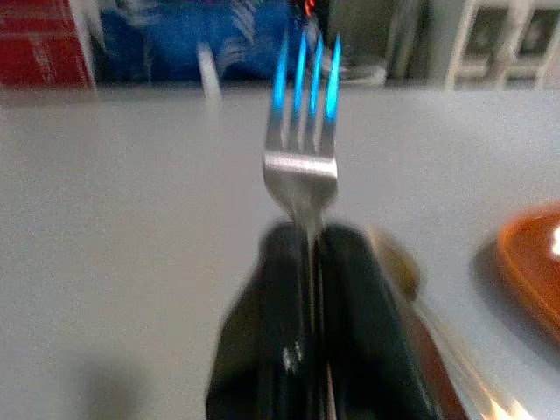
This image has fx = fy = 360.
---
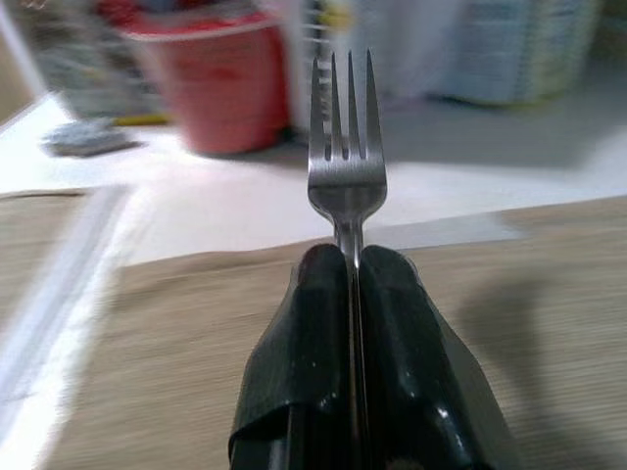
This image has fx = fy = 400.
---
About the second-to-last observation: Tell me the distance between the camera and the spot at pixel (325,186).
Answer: Roughly 11.8 cm
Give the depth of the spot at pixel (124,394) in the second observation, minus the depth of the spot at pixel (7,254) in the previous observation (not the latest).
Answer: -9.0 cm
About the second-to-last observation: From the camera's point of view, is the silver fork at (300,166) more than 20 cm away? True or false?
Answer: False
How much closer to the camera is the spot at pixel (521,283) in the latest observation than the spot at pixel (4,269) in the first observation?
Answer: 6.2 cm
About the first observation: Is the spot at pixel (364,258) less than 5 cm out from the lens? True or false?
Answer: False
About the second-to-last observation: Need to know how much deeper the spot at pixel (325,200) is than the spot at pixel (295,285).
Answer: Roughly 4.8 cm
